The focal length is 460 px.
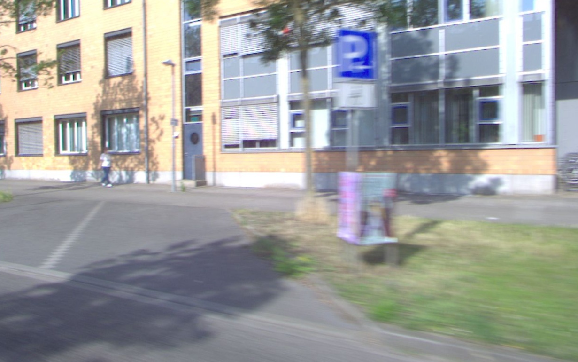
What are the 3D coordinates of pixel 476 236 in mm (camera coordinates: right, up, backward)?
(3162, -892, -8003)

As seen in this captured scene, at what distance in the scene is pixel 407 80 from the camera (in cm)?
1470

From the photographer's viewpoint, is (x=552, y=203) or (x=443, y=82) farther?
(x=443, y=82)

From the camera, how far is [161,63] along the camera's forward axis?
19.8 meters

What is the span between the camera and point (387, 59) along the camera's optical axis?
14996 mm

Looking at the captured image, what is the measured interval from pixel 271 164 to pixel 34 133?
15792 mm

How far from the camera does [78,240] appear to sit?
852 centimetres

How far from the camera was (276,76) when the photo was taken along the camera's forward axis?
17.1 meters

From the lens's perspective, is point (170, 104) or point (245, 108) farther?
point (170, 104)

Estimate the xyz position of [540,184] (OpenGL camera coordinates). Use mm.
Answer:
(6894, -78, -12994)

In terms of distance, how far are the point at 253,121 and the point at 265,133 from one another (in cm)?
69

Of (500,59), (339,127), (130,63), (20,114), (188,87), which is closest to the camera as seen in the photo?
(500,59)

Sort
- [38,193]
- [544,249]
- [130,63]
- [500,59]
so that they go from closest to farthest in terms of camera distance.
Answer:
[544,249] → [500,59] → [38,193] → [130,63]

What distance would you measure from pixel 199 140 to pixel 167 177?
9.34 feet

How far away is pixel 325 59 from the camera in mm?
16086

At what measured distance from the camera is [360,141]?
52.2ft

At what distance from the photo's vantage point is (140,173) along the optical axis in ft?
68.3

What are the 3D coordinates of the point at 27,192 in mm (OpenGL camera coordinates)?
(-10170, -447, -17511)

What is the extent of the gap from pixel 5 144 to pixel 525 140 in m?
27.3

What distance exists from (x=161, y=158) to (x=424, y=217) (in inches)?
530

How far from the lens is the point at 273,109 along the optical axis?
1710 centimetres

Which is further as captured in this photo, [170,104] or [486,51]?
[170,104]

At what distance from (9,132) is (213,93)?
15.3 m
